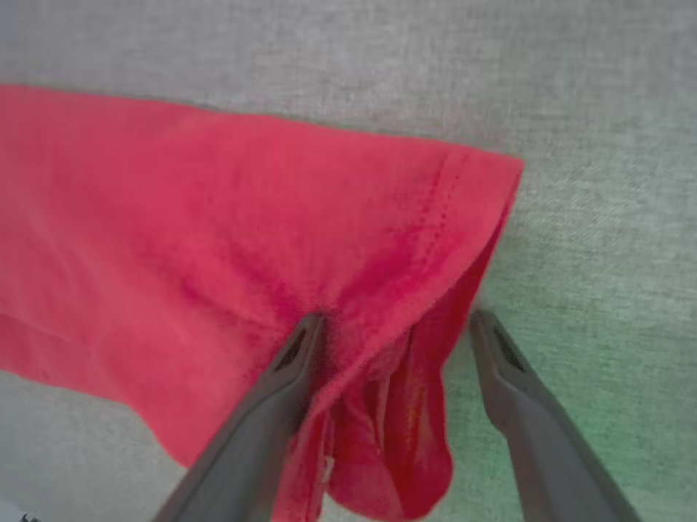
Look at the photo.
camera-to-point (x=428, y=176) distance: 9.2 cm
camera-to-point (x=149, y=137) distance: 12.6 cm
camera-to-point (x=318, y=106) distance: 10.9 cm
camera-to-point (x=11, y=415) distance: 18.4 cm
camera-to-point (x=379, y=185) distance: 9.7 cm
